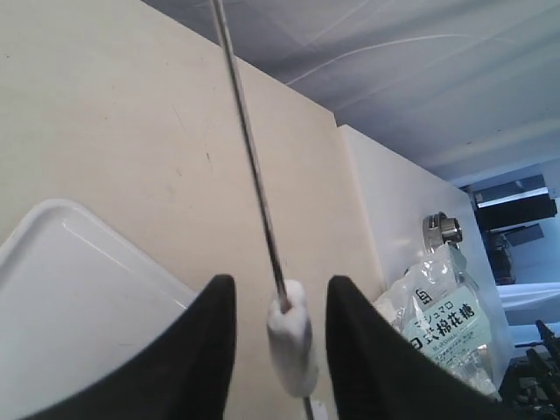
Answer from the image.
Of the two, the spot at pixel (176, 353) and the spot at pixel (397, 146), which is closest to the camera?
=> the spot at pixel (176, 353)
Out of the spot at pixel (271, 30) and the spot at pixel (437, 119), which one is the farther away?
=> the spot at pixel (437, 119)
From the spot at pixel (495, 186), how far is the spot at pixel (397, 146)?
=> 387 cm
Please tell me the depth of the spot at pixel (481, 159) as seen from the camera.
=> 170 cm
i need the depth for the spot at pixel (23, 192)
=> 32 cm
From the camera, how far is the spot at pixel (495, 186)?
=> 472 cm
